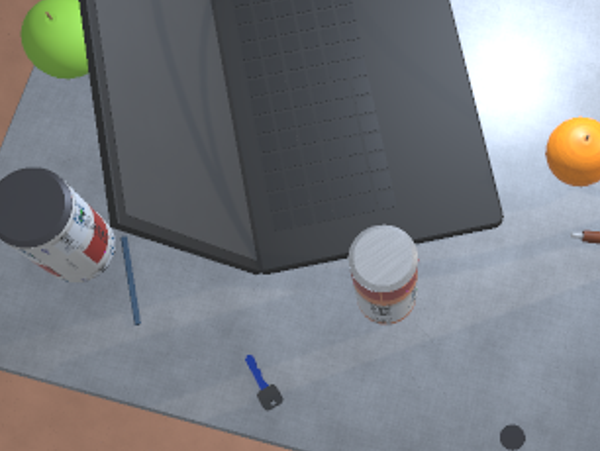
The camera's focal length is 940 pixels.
**Determine whether the can near x=385, y=273 is positioned at a distance of less than 310 millimeters from the camera.**
No

**How far off is the laptop near x=271, y=81 from whoever took this picture in millimetres? Number only.**
898

**Work out how far pixel x=471, y=218 is from the camera's viewpoint. (in millimetres) Number only.**
839

**Give me the depth of pixel x=571, y=122. (in millimetres) Number only.**
816

**How far away from the viewer does pixel x=585, y=28 sit in millimetres? Number only.**
896

**How much distance lies between the can near x=385, y=273 and pixel x=330, y=138, point to point in millimetres? Number only.**
207

**how about pixel x=330, y=138, is it farther than 400 millimeters from the camera**
Yes

**How far apart, point to point, are the laptop near x=271, y=81 and pixel x=585, y=28 in millimetres? Number only.**
306

